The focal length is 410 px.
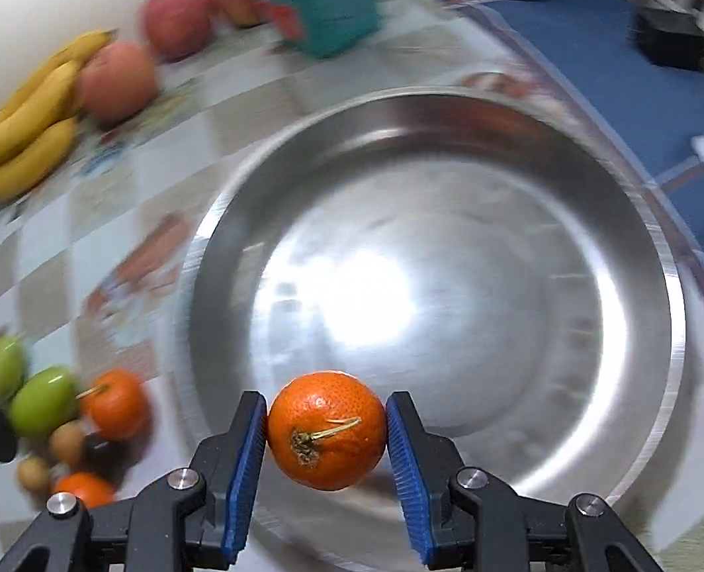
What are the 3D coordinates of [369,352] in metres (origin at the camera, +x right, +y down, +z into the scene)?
(0.008, 0.031, 0.187)

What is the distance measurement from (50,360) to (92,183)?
14.4cm

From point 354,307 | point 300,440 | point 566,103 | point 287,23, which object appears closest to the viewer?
point 300,440

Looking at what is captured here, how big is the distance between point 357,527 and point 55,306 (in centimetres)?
24.4

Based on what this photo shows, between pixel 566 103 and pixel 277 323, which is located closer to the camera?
pixel 277 323

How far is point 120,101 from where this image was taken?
0.270 m

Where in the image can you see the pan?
[648,268]

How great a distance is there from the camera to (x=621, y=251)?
0.168 metres

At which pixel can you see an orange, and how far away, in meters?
[327, 430], 0.101 meters

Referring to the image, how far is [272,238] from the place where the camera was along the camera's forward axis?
0.694 feet

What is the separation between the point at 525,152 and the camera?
0.196 meters

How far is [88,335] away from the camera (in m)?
0.217

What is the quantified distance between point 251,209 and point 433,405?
0.131 metres

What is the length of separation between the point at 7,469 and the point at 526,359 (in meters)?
0.341

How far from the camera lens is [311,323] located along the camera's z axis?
197 mm

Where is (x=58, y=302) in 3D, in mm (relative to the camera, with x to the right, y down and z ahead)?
(-206, 10, 232)

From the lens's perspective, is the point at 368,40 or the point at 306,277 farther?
the point at 368,40

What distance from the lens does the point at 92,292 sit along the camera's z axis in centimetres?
22.8

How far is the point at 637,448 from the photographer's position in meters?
0.123
